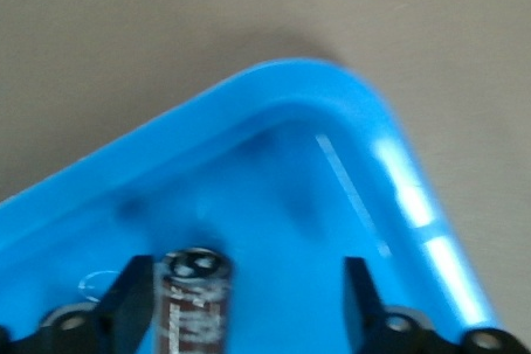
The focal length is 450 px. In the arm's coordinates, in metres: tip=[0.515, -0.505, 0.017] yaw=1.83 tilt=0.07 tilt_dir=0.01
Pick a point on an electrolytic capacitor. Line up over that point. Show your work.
Electrolytic capacitor: at (192, 319)
Where the gripper would land: (249, 277)
Gap right in the image ≈ -0.017 m
Gap up in the image ≈ -0.002 m
Image right, in the arm's axes = (cos(yaw), sin(yaw)) = (cos(1.83), sin(1.83)) = (-0.256, 0.967)
Image up, in the arm's axes = (-sin(yaw), cos(yaw)) = (-0.967, -0.256)
Move = gap right · image right + gap up · image up = -0.017 · (-0.256, 0.967) + (-0.002) · (-0.967, -0.256) = (0.006, -0.016) m
Target = tip + move = (0.515, -0.505) + (0.006, -0.016) = (0.521, -0.521) m
Distance to move = √(0.006² + (-0.016)²) = 0.017 m
Lined up before moving (within 0.02 m)? 0.017 < 0.02, so yes
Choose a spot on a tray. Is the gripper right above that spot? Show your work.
Tray: at (284, 85)
Where the gripper would land: (249, 277)
Gap right in the image ≈ 0.015 m
Gap up in the image ≈ 0.077 m
Image right, in the arm's axes = (cos(yaw), sin(yaw)) = (cos(1.83), sin(1.83)) = (-0.256, 0.967)
Image up, in the arm's axes = (-sin(yaw), cos(yaw)) = (-0.967, -0.256)
Move = gap right · image right + gap up · image up = 0.015 · (-0.256, 0.967) + 0.077 · (-0.967, -0.256) = (-0.078, -0.005) m
Target = tip + move = (0.515, -0.505) + (-0.078, -0.005) = (0.437, -0.510) m
Distance to move = √((-0.078)² + (-0.005)²) = 0.078 m
Lined up (within 0.02 m)? 0.078 ≥ 0.02, so no
